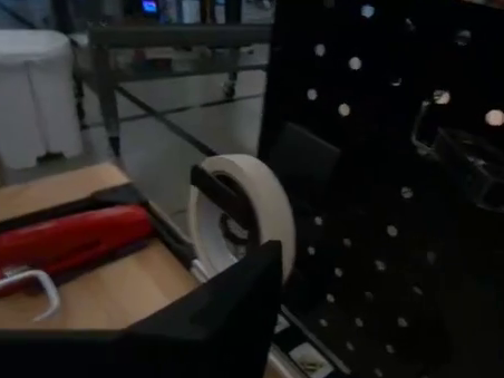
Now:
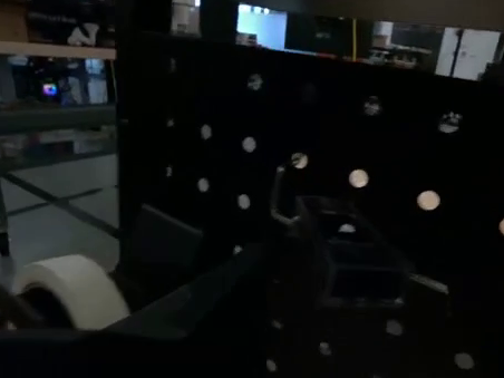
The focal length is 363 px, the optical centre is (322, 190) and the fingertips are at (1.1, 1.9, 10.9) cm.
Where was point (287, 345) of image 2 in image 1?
[398, 249]
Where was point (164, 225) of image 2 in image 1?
[304, 141]
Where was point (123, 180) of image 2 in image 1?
[269, 99]
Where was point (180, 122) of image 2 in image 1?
[329, 52]
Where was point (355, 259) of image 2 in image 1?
out of view
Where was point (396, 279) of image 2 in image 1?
out of view
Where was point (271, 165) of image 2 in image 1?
[411, 98]
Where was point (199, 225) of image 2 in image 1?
[337, 144]
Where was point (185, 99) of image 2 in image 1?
[337, 32]
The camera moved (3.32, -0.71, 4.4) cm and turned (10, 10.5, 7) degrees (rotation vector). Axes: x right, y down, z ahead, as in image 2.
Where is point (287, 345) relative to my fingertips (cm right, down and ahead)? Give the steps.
Same point in image 1: (398, 249)
Lens distortion: small
Without the rotation = (398, 249) rotated by (-10, -10.5, -7) degrees = (343, 308)
Shift in x = 343 − 287 = 56 px
Pixels from centre = 343 − 322 = 21 px
Depth = (focal length × move right − pixels from centre × move ahead) / shift = (363 × 3.32 − 21 × 4.4) / 56 = (1205.16 − 92.4) / 56 = 1112.76 / 56 = 19.9 cm
Right of the camera = (x − centre x) × depth / focal length = (287 − 322) × 19.9 / 363 = -1.9 cm
Down from the camera = (y − centre y) × depth / focal length = (345 − 190) × 19.9 / 363 = 8.5 cm
From the fingertips = (right, down, depth) − fingertips = (-1.9, 8.5, 19.9) − (1.1, 1.9, 10.9) = (-3.0, 6.6, 9.0) cm
Would the fingertips close on that exact spot? no
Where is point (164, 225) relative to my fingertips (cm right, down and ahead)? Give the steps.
Same point in image 1: (304, 141)
Lens distortion: small
Without the rotation = (304, 141) rotated by (-10, -10.5, -7) degrees = (234, 211)
Shift in x = 234 − 164 = 70 px
Pixels from centre = 234 − 322 = -88 px
Depth = (focal length × move right − pixels from centre × move ahead) / shift = (363 × 3.32 − (-88) × 4.4) / 70 = (1205.16 − (-387.2)) / 70 = 1592.36 / 70 = 22.7 cm
Right of the camera = (x − centre x) × depth / focal length = (164 − 322) × 22.7 / 363 = -9.9 cm
Down from the camera = (y − centre y) × depth / focal length = (225 − 190) × 22.7 / 363 = 2.2 cm
From the fingertips = (right, down, depth) − fingertips = (-9.9, 2.2, 22.7) − (1.1, 1.9, 10.9) = (-11.0, 0.3, 11.8) cm
Would the fingertips close on that exact spot? no
